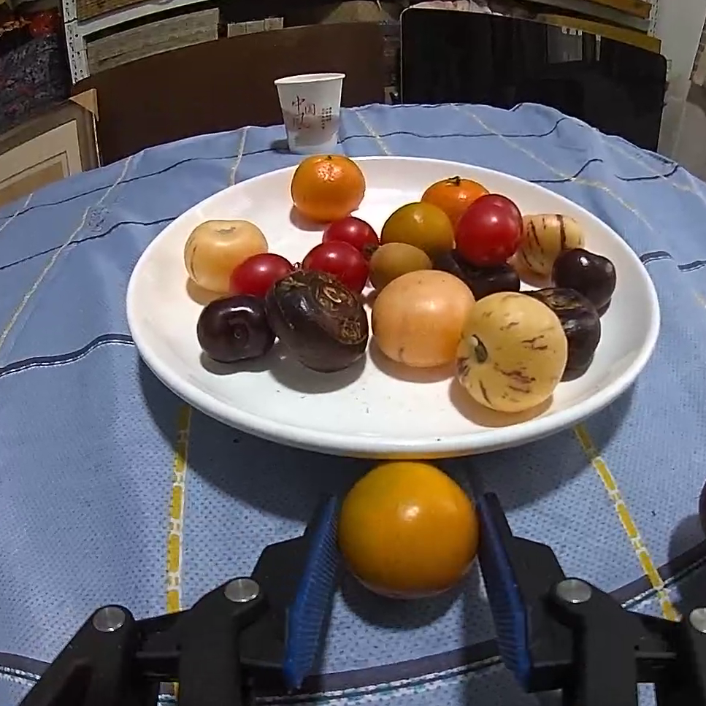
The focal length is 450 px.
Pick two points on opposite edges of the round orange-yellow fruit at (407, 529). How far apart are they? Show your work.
Actual size ≈ 3.6 cm
Endpoints: (407, 461), (407, 598)
Size in the image = 598 - 461 = 137 px
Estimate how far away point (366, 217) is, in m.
0.275
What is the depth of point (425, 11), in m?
0.873
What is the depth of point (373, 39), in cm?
96.4
